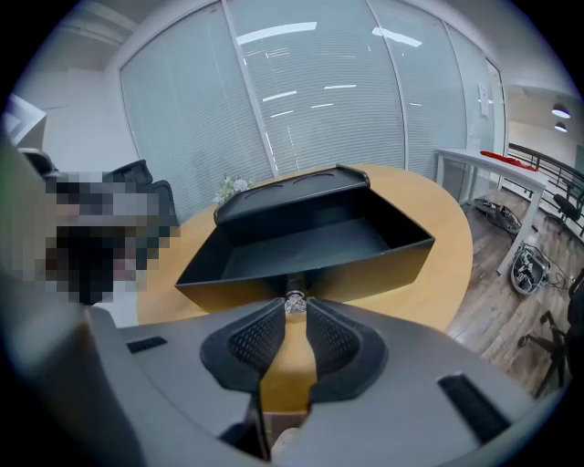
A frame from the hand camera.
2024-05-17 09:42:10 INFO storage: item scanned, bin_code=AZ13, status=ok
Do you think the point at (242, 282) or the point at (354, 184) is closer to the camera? point at (242, 282)
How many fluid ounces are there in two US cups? There are 16 US fluid ounces in two US cups.
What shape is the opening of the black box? The opening of the black box is rectangular.
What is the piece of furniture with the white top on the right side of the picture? It is a white table or desk.
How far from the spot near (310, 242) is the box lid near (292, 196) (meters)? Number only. 0.070
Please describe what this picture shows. A gripper with two dark fingers points at an open, empty black box on a wooden table in an office with glass partitions.
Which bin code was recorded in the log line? The recorded bin code was AZ13.
